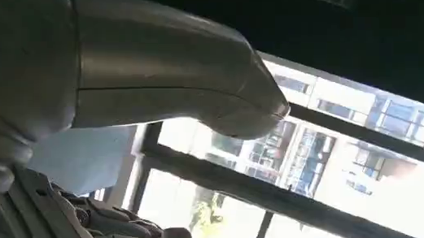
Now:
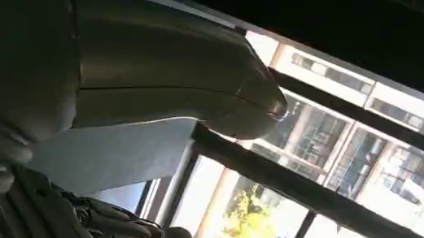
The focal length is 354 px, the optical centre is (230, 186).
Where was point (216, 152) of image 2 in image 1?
[168, 164]
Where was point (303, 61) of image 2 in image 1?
hidden
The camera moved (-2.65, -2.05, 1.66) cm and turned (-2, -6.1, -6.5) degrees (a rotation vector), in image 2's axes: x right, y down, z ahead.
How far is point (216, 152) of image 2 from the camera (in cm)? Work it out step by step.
In image 1: (168, 164)
Lens distortion: small
With the camera's turn undone = (168, 164) rotated by (2, 6.1, 6.5) degrees = (210, 147)
Disparity in x = 210 - 216 = -6 px, too small to triangulate
Depth by eye ≈ 220.3 cm
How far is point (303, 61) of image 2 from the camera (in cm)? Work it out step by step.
In image 1: hidden, so can't triangulate
Depth by eye ≈ 200.3 cm
